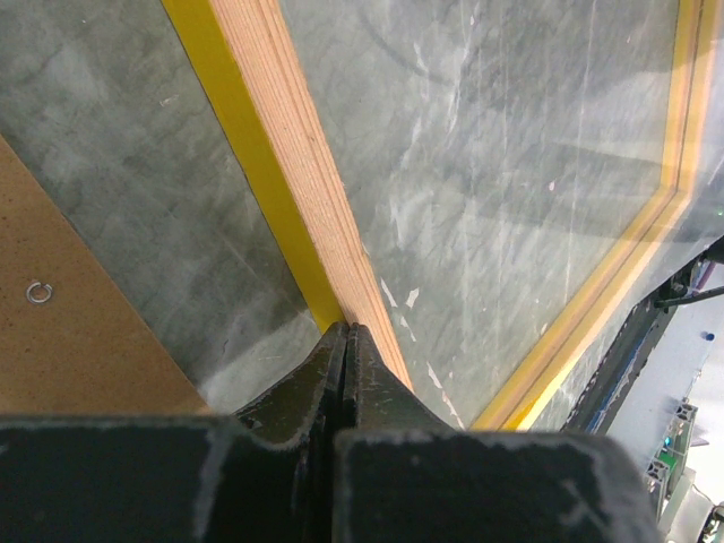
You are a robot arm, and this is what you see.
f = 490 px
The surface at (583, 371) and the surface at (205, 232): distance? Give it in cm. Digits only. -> 35.2
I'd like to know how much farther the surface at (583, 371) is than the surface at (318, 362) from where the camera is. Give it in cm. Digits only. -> 28.0
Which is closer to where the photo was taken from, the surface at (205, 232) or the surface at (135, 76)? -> surface at (135, 76)
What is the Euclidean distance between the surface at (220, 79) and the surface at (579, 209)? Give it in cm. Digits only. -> 24.1
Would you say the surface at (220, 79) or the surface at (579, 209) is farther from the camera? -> surface at (579, 209)
